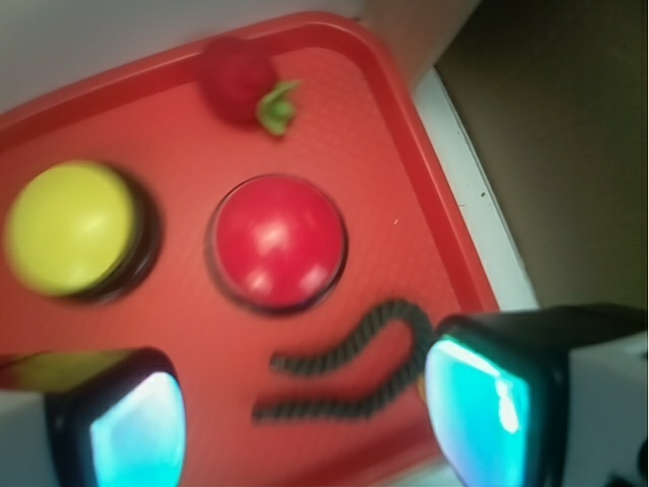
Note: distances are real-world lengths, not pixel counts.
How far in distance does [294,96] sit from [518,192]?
0.522 feet

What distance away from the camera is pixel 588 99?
146mm

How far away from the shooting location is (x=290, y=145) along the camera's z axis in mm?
216

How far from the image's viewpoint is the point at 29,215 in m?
0.17

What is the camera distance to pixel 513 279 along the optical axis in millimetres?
226

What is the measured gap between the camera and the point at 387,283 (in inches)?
8.26

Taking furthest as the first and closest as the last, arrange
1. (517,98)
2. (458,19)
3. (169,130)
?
(169,130) > (517,98) > (458,19)

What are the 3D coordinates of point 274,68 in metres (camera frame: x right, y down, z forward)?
(-0.020, -0.106, 0.194)

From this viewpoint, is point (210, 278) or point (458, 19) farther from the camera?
point (210, 278)

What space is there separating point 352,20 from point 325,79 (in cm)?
4.0

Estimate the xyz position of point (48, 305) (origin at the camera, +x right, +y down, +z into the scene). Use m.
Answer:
(-0.159, 0.035, 0.194)

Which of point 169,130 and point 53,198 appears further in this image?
point 169,130

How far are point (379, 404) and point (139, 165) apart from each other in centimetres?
21.2

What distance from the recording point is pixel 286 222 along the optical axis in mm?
176

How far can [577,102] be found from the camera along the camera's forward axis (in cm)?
15.2

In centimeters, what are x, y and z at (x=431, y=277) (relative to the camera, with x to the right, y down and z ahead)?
(7.8, 1.9, 21.1)

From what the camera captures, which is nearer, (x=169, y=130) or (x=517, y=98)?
(x=517, y=98)

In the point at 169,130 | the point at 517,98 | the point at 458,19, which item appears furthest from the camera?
the point at 169,130

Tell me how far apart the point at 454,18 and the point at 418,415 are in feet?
0.72

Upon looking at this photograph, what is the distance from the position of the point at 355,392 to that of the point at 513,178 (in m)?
0.17

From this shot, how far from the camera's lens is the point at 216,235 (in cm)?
17.9

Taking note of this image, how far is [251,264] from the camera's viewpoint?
173mm

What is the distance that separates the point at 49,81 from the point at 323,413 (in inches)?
10.43
